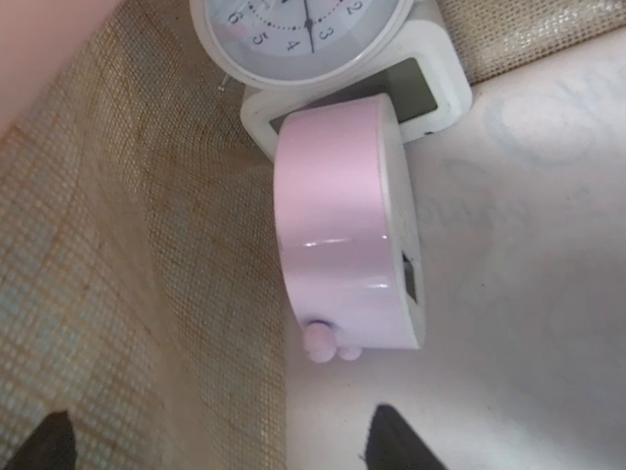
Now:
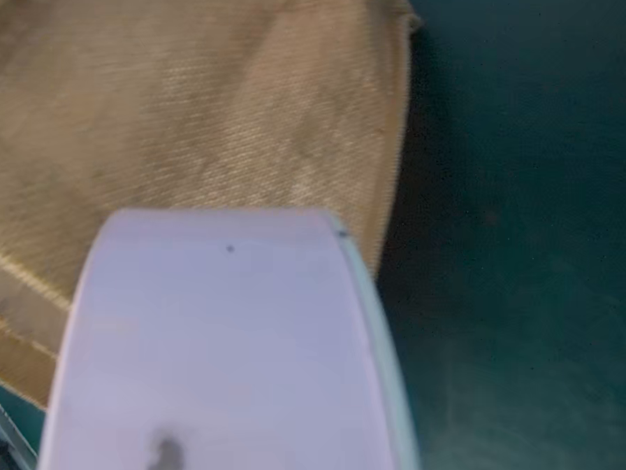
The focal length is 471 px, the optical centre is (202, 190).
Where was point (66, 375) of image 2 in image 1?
moved
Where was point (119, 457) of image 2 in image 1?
moved
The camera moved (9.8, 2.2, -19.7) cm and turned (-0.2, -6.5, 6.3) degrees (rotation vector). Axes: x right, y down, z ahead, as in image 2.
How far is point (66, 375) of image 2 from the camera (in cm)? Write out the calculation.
Same point in image 1: it moved, so can't triangulate
Estimated depth ≈ 6.2 cm
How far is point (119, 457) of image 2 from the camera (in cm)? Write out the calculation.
Same point in image 1: it moved, so can't triangulate
Estimated depth ≈ 5.6 cm
